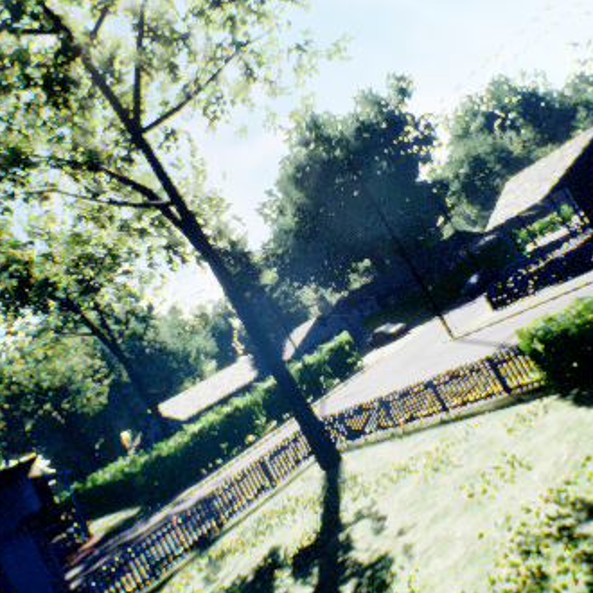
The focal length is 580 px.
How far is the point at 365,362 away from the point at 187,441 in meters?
17.7

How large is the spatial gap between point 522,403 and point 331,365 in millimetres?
31463

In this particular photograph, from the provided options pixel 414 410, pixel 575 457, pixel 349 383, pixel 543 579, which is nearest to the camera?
pixel 543 579

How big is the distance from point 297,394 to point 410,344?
24.1 m

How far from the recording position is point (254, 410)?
1627 inches

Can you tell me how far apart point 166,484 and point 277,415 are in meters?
8.97

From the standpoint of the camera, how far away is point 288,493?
2038cm

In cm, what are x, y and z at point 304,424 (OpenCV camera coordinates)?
(36, 442, 2049)

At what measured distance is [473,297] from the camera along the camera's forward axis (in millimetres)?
50754

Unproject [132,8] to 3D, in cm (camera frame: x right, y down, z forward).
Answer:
(-521, -926, 1815)

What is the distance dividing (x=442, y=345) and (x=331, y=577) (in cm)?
2269

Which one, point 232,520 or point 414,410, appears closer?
point 414,410

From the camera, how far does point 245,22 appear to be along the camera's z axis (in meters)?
16.9

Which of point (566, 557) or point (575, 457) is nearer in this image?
point (566, 557)

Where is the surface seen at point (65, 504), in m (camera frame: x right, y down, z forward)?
(-23.85, 21.42, 63.71)

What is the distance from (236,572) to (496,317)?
20.9 meters

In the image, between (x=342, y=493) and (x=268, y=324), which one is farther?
(x=268, y=324)

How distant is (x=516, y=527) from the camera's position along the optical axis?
366 inches

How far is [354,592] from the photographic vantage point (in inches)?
410

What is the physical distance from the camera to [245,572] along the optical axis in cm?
1504

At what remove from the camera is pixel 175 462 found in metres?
37.1

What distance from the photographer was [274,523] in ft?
58.3

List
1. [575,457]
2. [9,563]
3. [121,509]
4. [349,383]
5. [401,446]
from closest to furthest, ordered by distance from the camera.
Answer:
[9,563]
[575,457]
[401,446]
[349,383]
[121,509]
